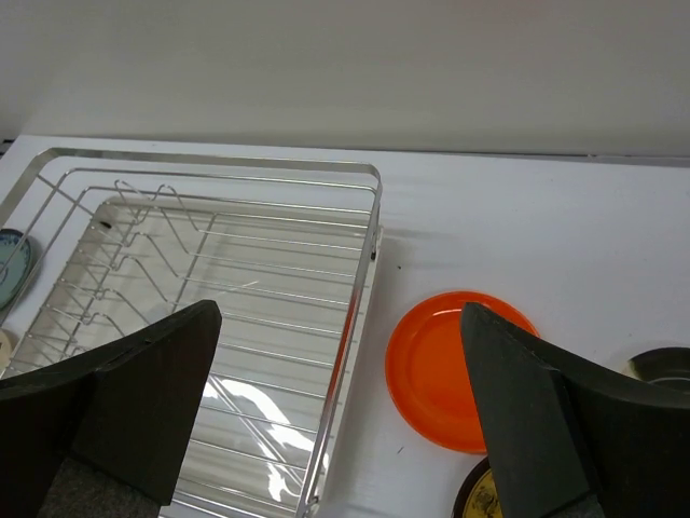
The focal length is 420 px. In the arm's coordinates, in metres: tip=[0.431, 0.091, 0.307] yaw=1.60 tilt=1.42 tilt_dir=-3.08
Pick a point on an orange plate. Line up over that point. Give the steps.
Orange plate: pixel (443, 368)
Spot straight below the gripper: (409, 435)
Offset right in the image ≈ 0.037 m
Offset up in the image ≈ 0.059 m
Image right, in the arm's axes = (cos(yaw), sin(yaw)) = (cos(1.60), sin(1.60)) = (-0.029, 1.000)
Image up, in the arm's axes = (-sin(yaw), cos(yaw)) = (-1.000, -0.029)
Move = offset right · image right + offset up · image up = 0.037 · (-0.029, 1.000) + 0.059 · (-1.000, -0.029) = (-0.060, 0.035) m
Goal = tip + move = (0.431, 0.091) + (-0.060, 0.035) = (0.371, 0.126) m
Distance to move = √((-0.060)² + 0.035²) = 0.069 m
Lined up before moving (within 0.02 m)? 0.069 ≥ 0.02, so no
